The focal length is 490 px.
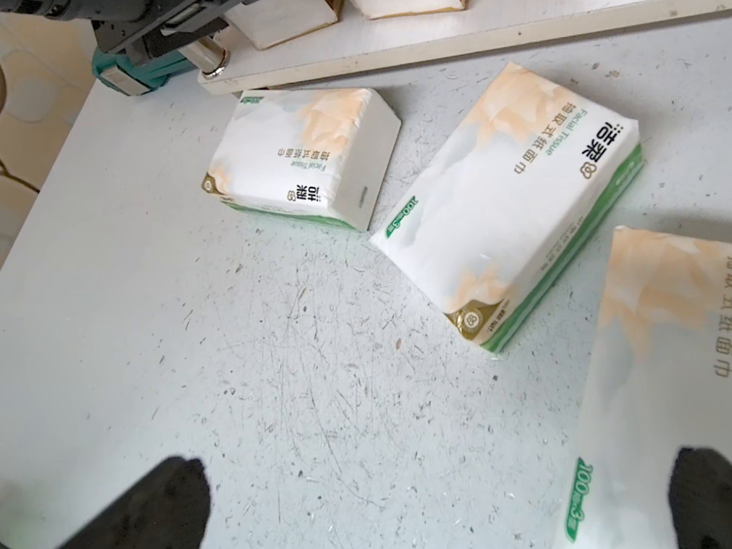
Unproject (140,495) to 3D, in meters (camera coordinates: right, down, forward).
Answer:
(-0.036, 0.033, 0.091)

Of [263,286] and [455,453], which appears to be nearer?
[455,453]

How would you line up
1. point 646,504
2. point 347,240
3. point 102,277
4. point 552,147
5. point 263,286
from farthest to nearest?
point 102,277 → point 263,286 → point 347,240 → point 552,147 → point 646,504

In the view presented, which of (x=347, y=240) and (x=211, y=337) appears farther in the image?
(x=211, y=337)

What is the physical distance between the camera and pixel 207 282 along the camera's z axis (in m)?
0.44

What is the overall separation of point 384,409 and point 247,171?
0.19m

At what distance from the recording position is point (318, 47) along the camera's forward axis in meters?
0.35

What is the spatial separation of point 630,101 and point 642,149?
57mm

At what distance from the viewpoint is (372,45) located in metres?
0.33

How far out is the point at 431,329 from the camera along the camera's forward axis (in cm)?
31.6

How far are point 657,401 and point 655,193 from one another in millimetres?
128

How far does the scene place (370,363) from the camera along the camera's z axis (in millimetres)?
332

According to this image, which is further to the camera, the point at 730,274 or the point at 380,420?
the point at 380,420

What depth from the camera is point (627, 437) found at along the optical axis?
19.1 cm

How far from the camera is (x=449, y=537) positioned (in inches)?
10.82

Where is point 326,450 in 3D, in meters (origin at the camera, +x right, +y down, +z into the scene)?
(-0.022, 0.102, 0.331)

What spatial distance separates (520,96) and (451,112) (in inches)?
4.05

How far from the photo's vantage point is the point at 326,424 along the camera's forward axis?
336 mm

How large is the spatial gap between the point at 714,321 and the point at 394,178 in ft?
0.77

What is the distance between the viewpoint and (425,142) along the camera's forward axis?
14.33 inches

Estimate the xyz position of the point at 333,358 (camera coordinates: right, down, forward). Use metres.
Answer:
(-0.019, 0.051, 0.349)

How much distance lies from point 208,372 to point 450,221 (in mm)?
241

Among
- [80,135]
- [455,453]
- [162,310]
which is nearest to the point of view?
[455,453]
